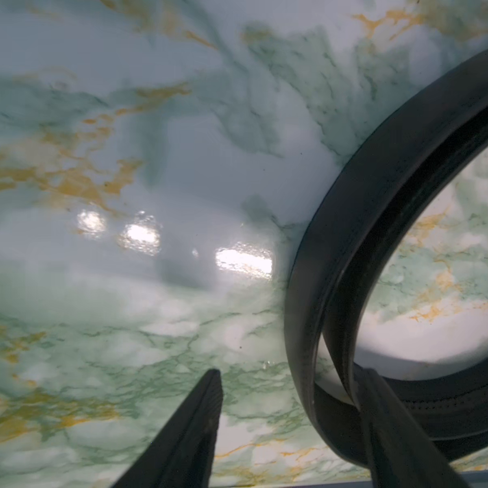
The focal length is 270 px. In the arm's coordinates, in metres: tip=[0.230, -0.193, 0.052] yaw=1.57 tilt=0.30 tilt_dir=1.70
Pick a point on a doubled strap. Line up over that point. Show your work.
Doubled strap: at (469, 407)
Where the gripper would land: (258, 308)
Offset right in the image: about 0.135 m
Offset up in the image: about -0.092 m
Image right, in the arm's axes = (cos(yaw), sin(yaw)) = (cos(1.57), sin(1.57)) = (0.001, 1.000)
Image up, in the arm's axes = (-sin(yaw), cos(yaw)) = (-1.000, 0.001)
Move = offset right * image right + offset up * image up = 0.135 * (0.001, 1.000) + (-0.092) * (-1.000, 0.001) = (0.092, 0.135) m
Goal = tip + move = (0.230, -0.193) + (0.092, 0.135) = (0.322, -0.058) m
Length of the move = sqrt(0.092^2 + 0.135^2) = 0.163 m
Already lined up (within 0.02 m)? 0.163 >= 0.02, so no
